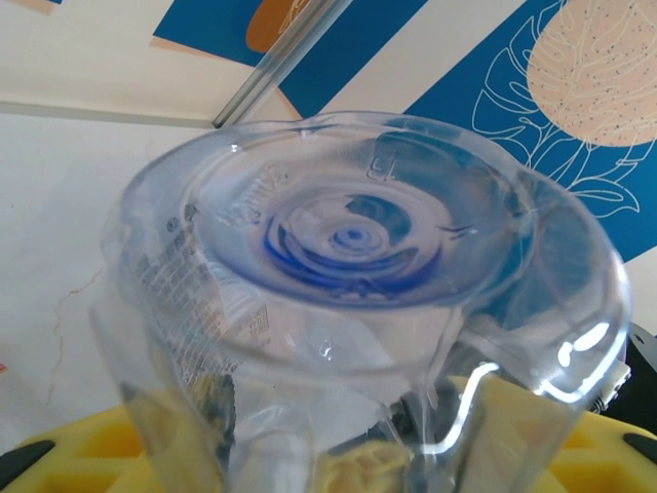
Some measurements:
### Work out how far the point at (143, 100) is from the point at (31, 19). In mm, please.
214mm.

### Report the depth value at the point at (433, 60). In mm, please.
675mm.

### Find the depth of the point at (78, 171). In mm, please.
474mm.

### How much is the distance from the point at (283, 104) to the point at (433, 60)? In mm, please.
292mm.

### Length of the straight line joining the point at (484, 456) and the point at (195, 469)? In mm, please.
49mm.

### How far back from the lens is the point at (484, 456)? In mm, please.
67mm.

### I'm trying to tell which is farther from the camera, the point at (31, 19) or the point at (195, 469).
The point at (31, 19).

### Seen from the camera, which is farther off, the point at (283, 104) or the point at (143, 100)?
The point at (283, 104).

